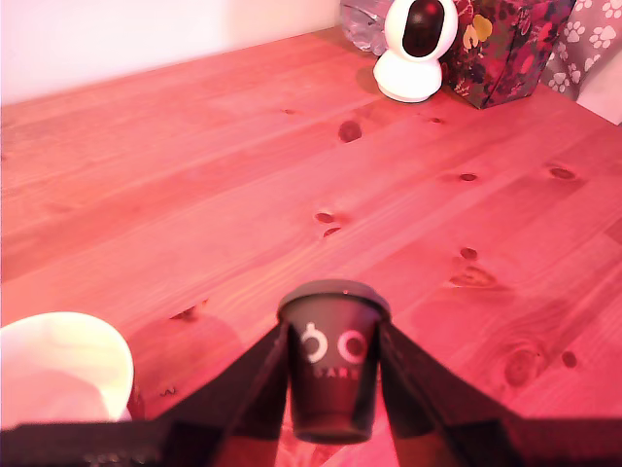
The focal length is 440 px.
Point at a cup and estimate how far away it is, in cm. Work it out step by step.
Location: (333, 315)
Opposite edges: (333, 279), (333, 443)
Size in pixels = 443 − 279 = 164 px
Real size ≈ 4.1 cm
Distance from the camera = focal length × real size / size in pixels = 440 × 4.1 / 164 = 11.0 cm
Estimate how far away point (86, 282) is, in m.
0.327
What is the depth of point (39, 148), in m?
0.419
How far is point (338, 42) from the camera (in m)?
0.635
